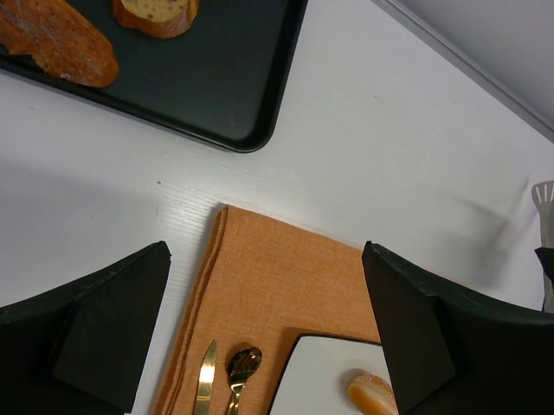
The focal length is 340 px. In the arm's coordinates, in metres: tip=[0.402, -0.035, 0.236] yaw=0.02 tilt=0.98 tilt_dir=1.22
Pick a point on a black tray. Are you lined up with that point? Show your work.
Black tray: pixel (209, 84)
Spot straight below the gripper: (166, 229)
Error right in the image ≈ 0.042 m
Error up in the image ≈ 0.155 m
Image right, in the arm's axes = (cos(yaw), sin(yaw)) = (cos(0.02), sin(0.02)) = (1.000, 0.020)
Image up, in the arm's axes = (-sin(yaw), cos(yaw)) = (-0.020, 1.000)
Move = error right * image right + error up * image up = 0.042 * (1.000, 0.020) + 0.155 * (-0.020, 1.000) = (0.039, 0.156) m
Goal = tip + move = (0.402, -0.035) + (0.039, 0.156) = (0.441, 0.121) m
Distance to move = sqrt(0.039^2 + 0.156^2) = 0.161 m
Lined up (within 0.02 m)? 0.161 >= 0.02, so no
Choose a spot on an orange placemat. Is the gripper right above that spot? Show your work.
Orange placemat: pixel (275, 281)
Spot straight below the gripper: (166, 229)
Error right in the image ≈ 0.119 m
Error up in the image ≈ -0.063 m
Image right, in the arm's axes = (cos(yaw), sin(yaw)) = (cos(0.02), sin(0.02)) = (1.000, 0.020)
Image up, in the arm's axes = (-sin(yaw), cos(yaw)) = (-0.020, 1.000)
Move = error right * image right + error up * image up = 0.119 * (1.000, 0.020) + (-0.063) * (-0.020, 1.000) = (0.120, -0.061) m
Goal = tip + move = (0.402, -0.035) + (0.120, -0.061) = (0.522, -0.096) m
Distance to move = sqrt(0.120^2 + (-0.061)^2) = 0.135 m
Lined up (within 0.02 m)? 0.135 >= 0.02, so no
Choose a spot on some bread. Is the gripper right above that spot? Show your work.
Bread: pixel (162, 19)
Spot straight below the gripper: (166, 229)
Error right in the image ≈ -0.011 m
Error up in the image ≈ 0.199 m
Image right, in the arm's axes = (cos(yaw), sin(yaw)) = (cos(0.02), sin(0.02)) = (1.000, 0.020)
Image up, in the arm's axes = (-sin(yaw), cos(yaw)) = (-0.020, 1.000)
Move = error right * image right + error up * image up = -0.011 * (1.000, 0.020) + 0.199 * (-0.020, 1.000) = (-0.015, 0.199) m
Goal = tip + move = (0.402, -0.035) + (-0.015, 0.199) = (0.387, 0.164) m
Distance to move = sqrt((-0.015)^2 + 0.199^2) = 0.200 m
Lined up (within 0.02 m)? 0.200 >= 0.02, so no
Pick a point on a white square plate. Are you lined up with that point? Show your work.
White square plate: pixel (324, 363)
Spot straight below the gripper: (166, 229)
Error right in the image ≈ 0.191 m
Error up in the image ≈ -0.177 m
Image right, in the arm's axes = (cos(yaw), sin(yaw)) = (cos(0.02), sin(0.02)) = (1.000, 0.020)
Image up, in the arm's axes = (-sin(yaw), cos(yaw)) = (-0.020, 1.000)
Move = error right * image right + error up * image up = 0.191 * (1.000, 0.020) + (-0.177) * (-0.020, 1.000) = (0.195, -0.173) m
Goal = tip + move = (0.402, -0.035) + (0.195, -0.173) = (0.597, -0.208) m
Distance to move = sqrt(0.195^2 + (-0.173)^2) = 0.261 m
Lined up (within 0.02 m)? 0.261 >= 0.02, so no
